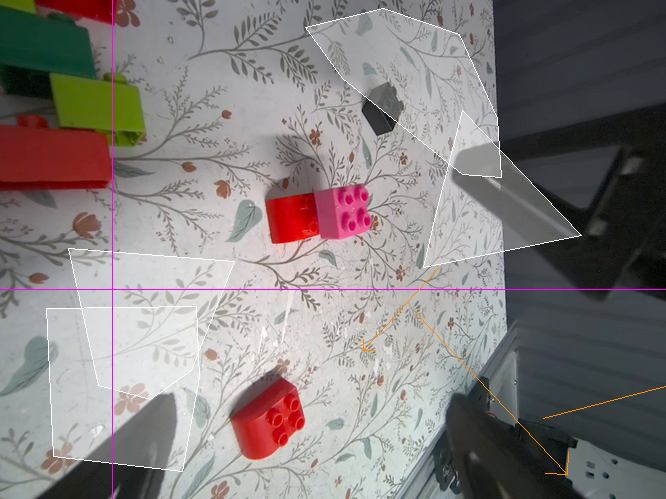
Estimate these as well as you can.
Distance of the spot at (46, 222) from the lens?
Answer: 12.2 cm
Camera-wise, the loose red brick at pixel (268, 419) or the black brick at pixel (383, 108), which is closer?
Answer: the loose red brick
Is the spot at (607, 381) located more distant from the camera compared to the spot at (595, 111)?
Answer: yes
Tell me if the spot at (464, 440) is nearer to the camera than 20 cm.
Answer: yes
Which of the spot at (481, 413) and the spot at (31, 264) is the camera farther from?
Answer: the spot at (31, 264)
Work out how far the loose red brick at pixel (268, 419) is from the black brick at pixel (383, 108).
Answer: 27.2 cm
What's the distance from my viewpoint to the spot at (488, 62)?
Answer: 51.3 cm
